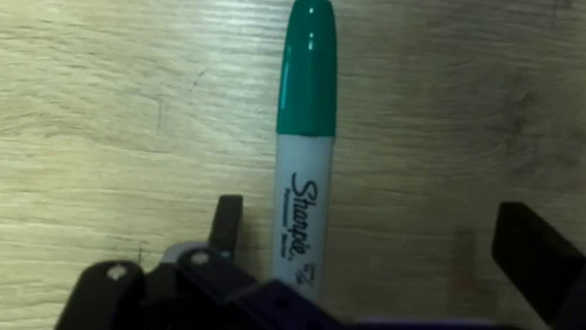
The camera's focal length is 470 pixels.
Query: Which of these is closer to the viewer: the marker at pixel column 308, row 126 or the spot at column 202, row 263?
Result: the spot at column 202, row 263
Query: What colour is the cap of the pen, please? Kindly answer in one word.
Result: Green
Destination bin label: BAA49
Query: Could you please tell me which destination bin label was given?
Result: The destination bin label is BAA49.
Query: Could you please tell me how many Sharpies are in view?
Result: There is one Sharpie in view.
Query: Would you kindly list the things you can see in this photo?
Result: I can see a Sharpie marker, a wood-grain surface and parts of a dark gripper.
